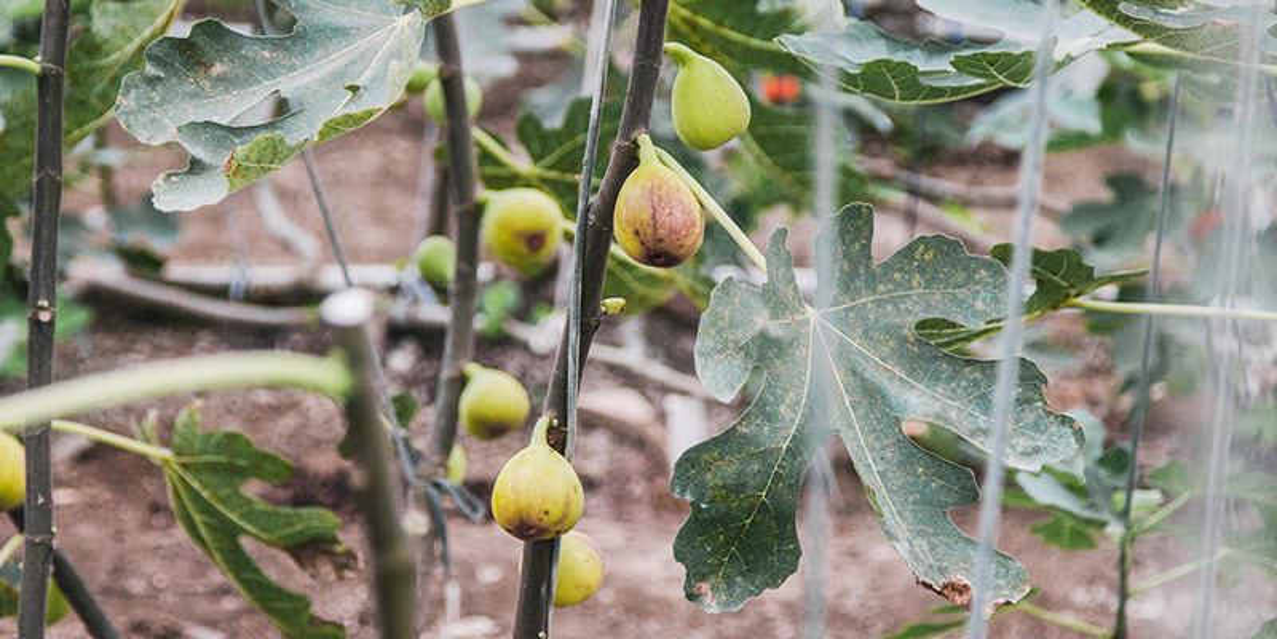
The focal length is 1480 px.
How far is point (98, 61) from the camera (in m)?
0.840
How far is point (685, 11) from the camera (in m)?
0.909
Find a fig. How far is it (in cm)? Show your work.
Location: (656, 213)
Edge pixels: (639, 136), (669, 267)
Size in pixels = √((669 − 639)² + (267 − 136)²) = 134 px
Real size ≈ 5.9 cm
Distance from the camera = focal length × real size ÷ size in pixels = 1480 × 5.9 ÷ 134 = 65.2 cm
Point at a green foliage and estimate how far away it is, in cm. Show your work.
Location: (850, 403)
Edge pixels: (687, 591), (993, 262)
Size in pixels = √((993 − 687)² + (591 − 262)²) = 449 px
Real size ≈ 20.9 cm
Distance from the camera = focal length × real size ÷ size in pixels = 1480 × 20.9 ÷ 449 = 68.9 cm
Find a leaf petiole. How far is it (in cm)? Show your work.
Location: (714, 210)
Edge pixels: (645, 136), (766, 270)
Size in pixels = √((766 − 645)² + (270 − 136)²) = 181 px
Real size ≈ 8.5 cm
Distance from the camera = focal length × real size ÷ size in pixels = 1480 × 8.5 ÷ 181 = 69.5 cm
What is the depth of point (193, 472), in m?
0.870
